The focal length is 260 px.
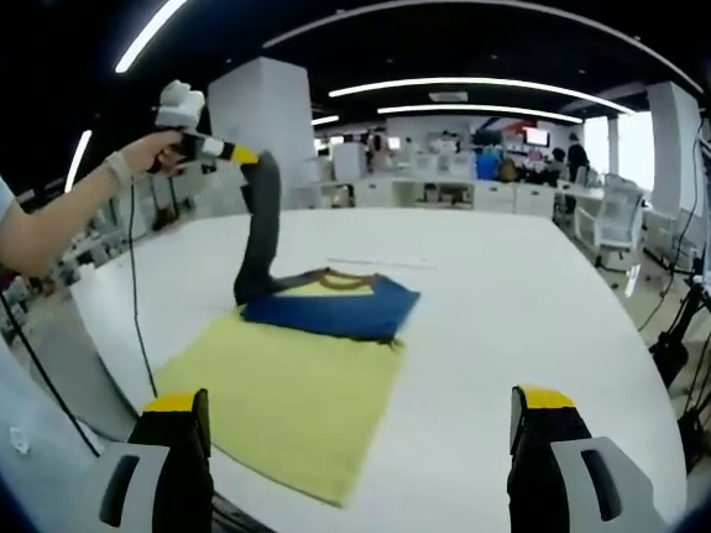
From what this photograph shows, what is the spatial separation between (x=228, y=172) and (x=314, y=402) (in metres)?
3.557

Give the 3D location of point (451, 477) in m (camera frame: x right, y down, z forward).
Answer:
(0.091, 0.199, 0.175)

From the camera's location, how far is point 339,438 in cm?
23.6

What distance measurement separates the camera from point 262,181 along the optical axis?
39.1cm

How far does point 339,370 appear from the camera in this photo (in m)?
0.335

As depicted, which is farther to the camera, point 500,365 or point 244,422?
point 500,365

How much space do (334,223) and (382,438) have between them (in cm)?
90.8

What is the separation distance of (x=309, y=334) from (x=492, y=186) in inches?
88.41

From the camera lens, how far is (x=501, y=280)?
0.503 metres

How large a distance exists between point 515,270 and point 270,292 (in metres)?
0.565

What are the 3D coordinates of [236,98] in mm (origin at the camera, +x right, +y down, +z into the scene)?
(-1519, -2174, 2607)

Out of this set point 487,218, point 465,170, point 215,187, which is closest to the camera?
point 487,218

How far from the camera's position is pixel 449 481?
0.564 ft

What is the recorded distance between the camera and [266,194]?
406 millimetres

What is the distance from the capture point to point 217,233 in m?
1.225

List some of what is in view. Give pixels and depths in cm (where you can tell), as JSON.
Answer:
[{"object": "garment", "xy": [327, 307], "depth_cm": 48.2}, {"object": "counter", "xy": [511, 301], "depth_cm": 42.7}, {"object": "yellow template", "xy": [289, 398], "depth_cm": 29.3}, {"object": "office chair", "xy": [611, 220]}]

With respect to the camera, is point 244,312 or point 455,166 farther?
point 455,166

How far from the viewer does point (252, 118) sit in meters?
2.659
